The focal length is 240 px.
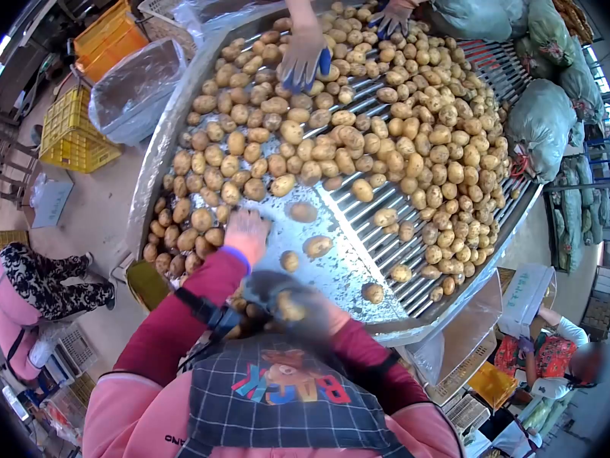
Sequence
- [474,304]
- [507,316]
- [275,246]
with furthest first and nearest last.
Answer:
1. [507,316]
2. [474,304]
3. [275,246]

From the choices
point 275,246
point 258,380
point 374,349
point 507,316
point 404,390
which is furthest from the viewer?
point 507,316

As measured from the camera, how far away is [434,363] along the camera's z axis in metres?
0.572

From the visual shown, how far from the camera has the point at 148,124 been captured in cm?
67.5

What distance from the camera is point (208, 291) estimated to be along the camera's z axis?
13.42 inches

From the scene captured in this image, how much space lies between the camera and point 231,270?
371 millimetres

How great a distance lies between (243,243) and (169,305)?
172 millimetres

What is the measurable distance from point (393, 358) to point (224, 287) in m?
0.327

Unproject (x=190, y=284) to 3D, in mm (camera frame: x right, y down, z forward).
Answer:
(-184, 89, 339)

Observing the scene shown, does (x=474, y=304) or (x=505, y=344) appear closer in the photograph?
(x=474, y=304)

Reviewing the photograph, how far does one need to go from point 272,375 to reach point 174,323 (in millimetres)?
166

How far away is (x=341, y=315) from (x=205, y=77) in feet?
1.982

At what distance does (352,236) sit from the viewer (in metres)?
0.545

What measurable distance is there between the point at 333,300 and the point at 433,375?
1.460ft

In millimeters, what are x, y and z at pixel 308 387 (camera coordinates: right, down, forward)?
(3, 187, 233)

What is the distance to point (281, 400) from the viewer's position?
210 millimetres

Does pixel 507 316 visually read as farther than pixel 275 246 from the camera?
Yes

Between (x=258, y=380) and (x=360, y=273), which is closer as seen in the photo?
(x=258, y=380)

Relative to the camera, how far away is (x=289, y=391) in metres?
0.225

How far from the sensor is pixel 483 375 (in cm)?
118.4

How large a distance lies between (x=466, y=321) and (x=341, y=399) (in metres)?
0.882

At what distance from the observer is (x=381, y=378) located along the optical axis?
33.0cm

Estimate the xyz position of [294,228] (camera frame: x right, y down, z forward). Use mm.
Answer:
(-25, -2, 531)
